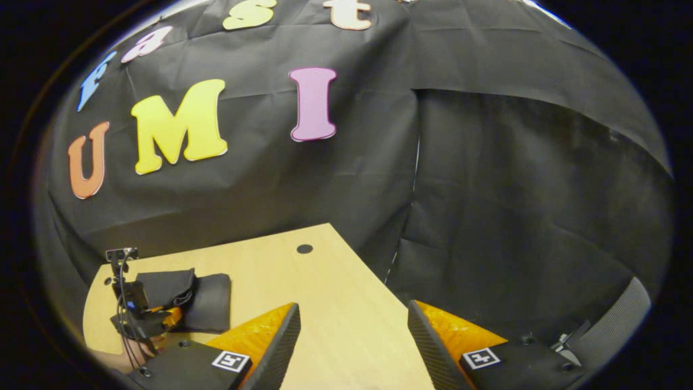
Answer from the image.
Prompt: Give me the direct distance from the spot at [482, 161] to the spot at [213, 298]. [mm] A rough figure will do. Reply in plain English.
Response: That's roughly 994 millimeters.

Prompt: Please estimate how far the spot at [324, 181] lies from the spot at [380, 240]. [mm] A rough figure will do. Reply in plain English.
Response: Around 441 millimeters.

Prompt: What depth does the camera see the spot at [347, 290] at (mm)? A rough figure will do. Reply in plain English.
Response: Close to 501 millimeters.

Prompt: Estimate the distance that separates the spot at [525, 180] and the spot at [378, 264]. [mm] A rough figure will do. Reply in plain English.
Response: 858 millimeters

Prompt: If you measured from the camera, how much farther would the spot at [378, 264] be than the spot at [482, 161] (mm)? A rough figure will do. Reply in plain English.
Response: My estimate is 421 millimeters.

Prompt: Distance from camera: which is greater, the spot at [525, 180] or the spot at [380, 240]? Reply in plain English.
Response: The spot at [380, 240] is farther.

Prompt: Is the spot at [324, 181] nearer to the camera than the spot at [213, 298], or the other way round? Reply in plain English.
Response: The nearer one is the spot at [213, 298].

